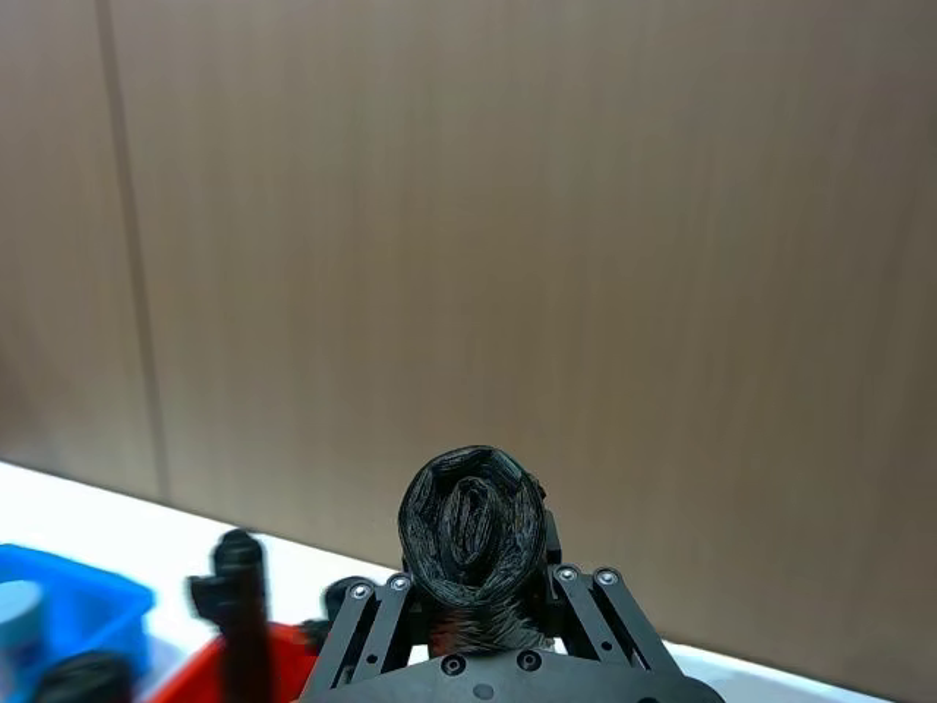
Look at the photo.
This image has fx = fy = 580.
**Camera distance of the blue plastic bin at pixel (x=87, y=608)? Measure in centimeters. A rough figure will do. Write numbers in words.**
Forty-eight centimetres.

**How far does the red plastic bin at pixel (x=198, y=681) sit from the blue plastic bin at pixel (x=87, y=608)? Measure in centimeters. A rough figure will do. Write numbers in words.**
Fifteen centimetres.

